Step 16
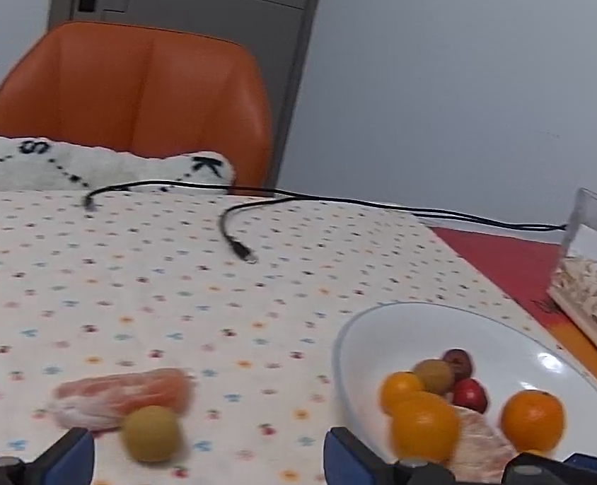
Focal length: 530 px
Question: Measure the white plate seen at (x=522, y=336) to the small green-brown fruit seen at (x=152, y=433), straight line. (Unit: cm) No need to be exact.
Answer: 27 centimetres

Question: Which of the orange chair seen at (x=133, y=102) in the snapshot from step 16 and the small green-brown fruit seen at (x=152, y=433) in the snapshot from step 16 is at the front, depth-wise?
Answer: the small green-brown fruit

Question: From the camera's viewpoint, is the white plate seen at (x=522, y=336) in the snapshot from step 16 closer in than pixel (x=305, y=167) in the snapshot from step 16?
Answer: yes

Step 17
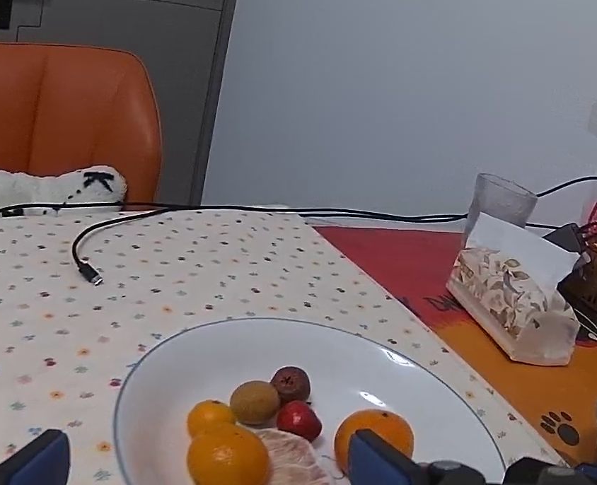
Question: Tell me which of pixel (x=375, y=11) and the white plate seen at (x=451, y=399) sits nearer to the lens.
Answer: the white plate seen at (x=451, y=399)

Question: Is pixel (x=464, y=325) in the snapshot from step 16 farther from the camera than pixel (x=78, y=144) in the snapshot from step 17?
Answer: no

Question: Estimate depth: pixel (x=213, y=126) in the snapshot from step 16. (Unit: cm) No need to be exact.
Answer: 85 centimetres

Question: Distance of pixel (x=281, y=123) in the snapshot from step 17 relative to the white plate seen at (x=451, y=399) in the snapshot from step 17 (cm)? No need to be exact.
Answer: 131 centimetres

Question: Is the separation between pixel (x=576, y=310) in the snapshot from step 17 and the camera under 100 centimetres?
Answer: yes

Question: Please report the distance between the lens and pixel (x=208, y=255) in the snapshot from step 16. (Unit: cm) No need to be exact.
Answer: 42 centimetres

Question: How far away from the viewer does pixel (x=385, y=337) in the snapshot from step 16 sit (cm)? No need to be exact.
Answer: 32 centimetres

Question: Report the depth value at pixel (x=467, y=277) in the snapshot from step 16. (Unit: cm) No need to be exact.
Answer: 54 centimetres

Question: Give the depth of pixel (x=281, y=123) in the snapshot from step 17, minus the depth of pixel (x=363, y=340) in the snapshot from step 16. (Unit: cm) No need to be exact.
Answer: 122 centimetres

